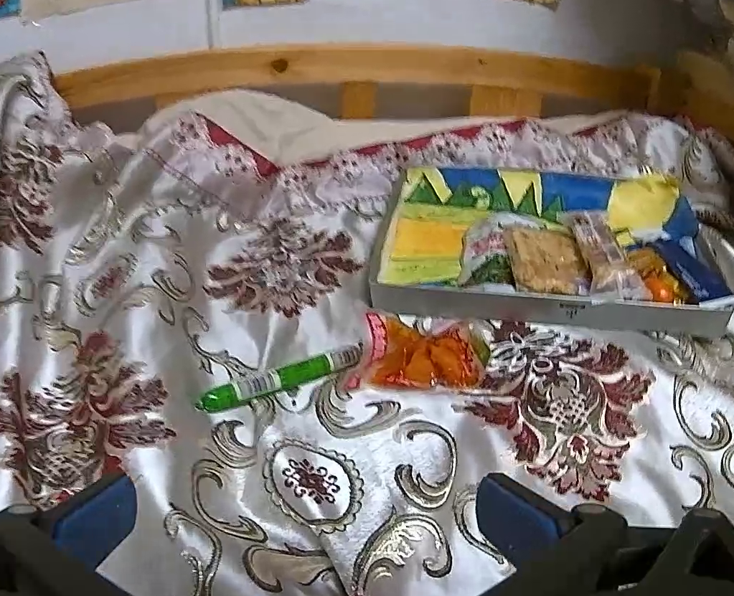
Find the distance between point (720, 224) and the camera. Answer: 53.5 cm, roughly.
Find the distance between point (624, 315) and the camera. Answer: 44.3 cm, roughly.
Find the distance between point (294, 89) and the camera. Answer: 70.5 cm, roughly.
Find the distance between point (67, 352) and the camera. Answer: 39.2 cm, roughly.
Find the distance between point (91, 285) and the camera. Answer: 45.1 cm, roughly.
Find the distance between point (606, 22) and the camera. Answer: 75.8 cm, roughly.
